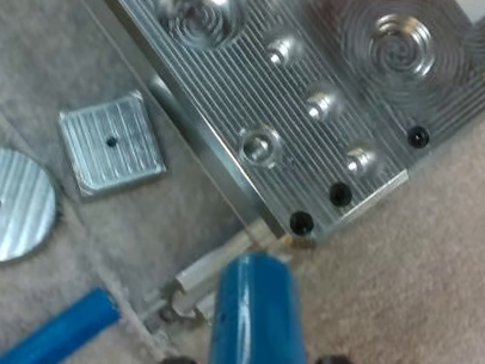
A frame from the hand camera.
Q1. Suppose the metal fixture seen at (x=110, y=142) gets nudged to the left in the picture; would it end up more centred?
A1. No

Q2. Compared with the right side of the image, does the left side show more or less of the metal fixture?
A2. More

